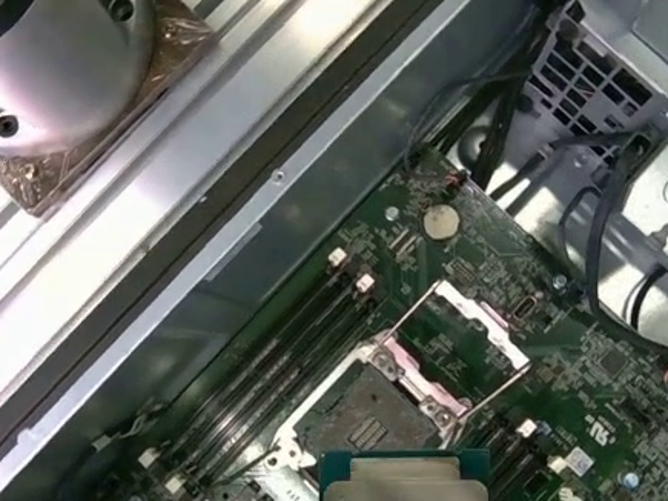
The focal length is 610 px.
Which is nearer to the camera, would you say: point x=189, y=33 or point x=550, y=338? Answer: Point x=550, y=338.
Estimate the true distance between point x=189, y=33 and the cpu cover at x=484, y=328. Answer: 24.9 cm.
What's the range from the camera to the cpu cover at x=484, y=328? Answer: 33.1 cm.
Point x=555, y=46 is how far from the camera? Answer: 30.1 cm.
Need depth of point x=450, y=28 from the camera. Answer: 21.3 cm.
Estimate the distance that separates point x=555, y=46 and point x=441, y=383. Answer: 18.2 cm.
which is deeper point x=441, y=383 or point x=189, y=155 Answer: Point x=189, y=155.
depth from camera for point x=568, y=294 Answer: 33.1 cm.
